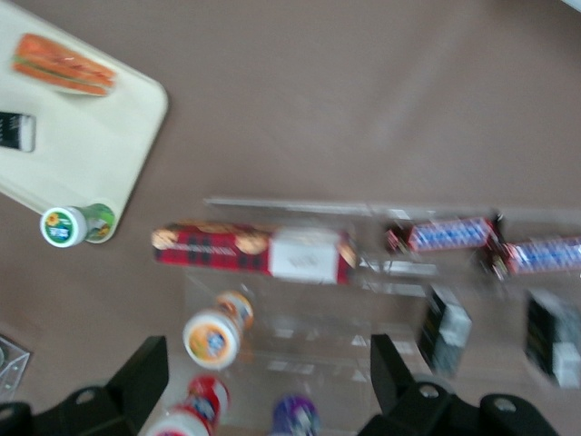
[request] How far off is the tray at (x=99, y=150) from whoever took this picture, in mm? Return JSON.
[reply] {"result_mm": 530}
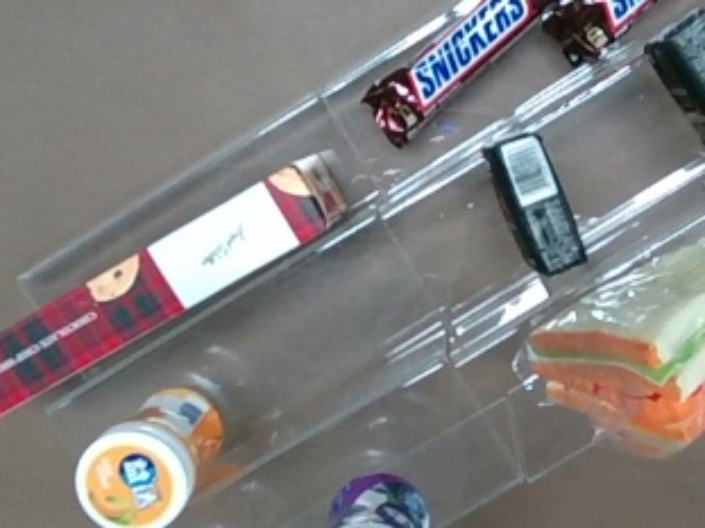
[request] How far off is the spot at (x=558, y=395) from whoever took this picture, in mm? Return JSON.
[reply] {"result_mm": 394}
